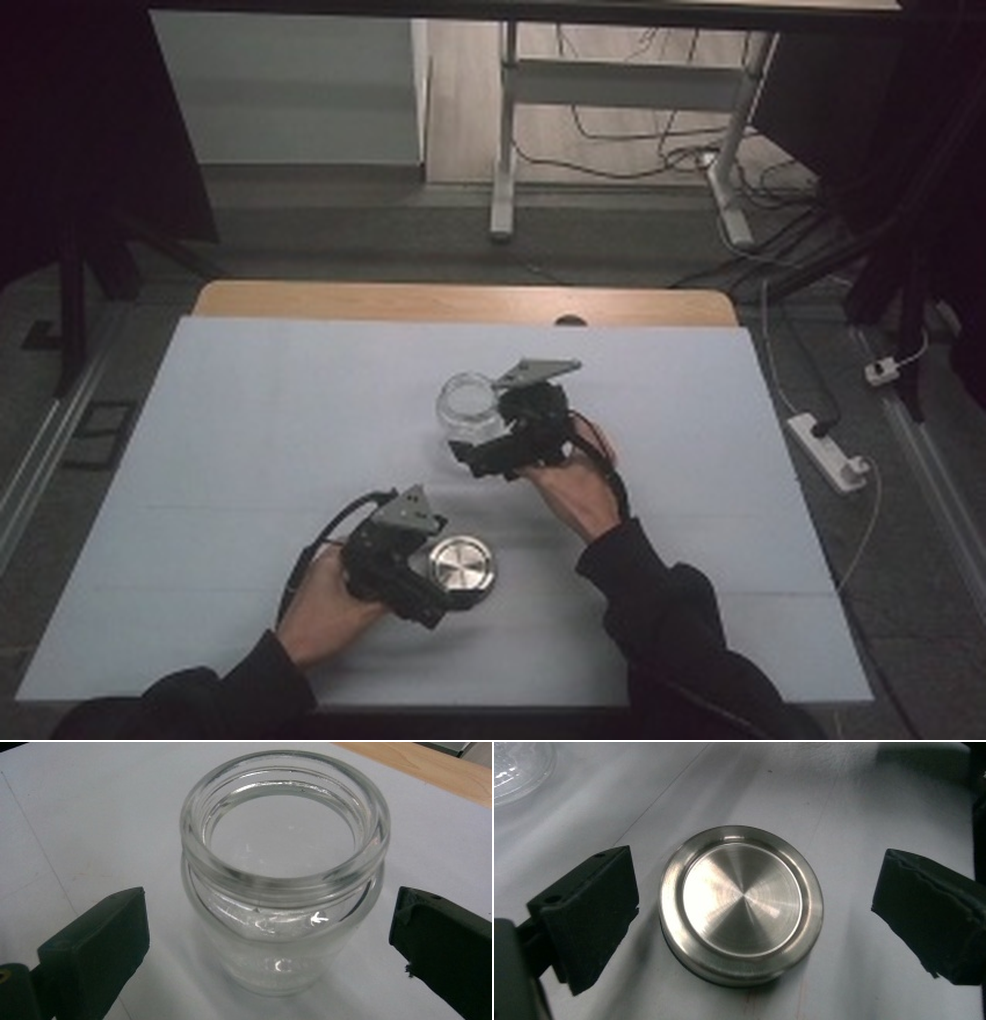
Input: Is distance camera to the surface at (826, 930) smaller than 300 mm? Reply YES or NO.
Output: YES
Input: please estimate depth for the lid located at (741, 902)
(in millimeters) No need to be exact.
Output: About 108 mm.
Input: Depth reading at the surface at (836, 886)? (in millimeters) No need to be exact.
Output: Roughly 142 mm.
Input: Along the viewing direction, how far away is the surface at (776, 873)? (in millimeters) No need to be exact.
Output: Around 117 mm.
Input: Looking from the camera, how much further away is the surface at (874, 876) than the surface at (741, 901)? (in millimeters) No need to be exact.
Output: It's 41 mm deeper.
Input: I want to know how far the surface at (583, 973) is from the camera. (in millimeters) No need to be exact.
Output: Estimated at 62 mm.
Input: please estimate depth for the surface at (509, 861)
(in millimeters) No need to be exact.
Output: Approximately 116 mm.
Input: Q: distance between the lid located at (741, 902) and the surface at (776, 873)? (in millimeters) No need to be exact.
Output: Around 22 mm, point to point.
